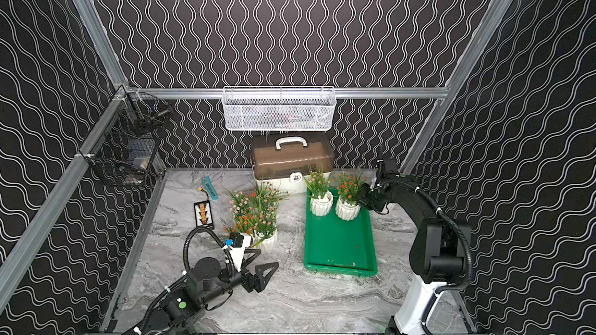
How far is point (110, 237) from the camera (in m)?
0.87
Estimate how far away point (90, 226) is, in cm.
78.3
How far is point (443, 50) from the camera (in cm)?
85.5
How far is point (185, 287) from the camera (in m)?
0.61
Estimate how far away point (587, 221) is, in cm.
52.1
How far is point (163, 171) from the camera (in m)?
1.24
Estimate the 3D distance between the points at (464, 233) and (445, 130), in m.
0.64
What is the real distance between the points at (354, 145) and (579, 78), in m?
0.68
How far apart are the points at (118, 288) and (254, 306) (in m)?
0.50
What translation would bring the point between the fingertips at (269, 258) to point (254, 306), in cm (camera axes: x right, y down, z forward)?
-4.7, 18.8, 12.0
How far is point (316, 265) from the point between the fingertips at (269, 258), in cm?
22.8
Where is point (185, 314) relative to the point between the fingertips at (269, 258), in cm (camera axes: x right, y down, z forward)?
-18.1, 8.3, -16.4
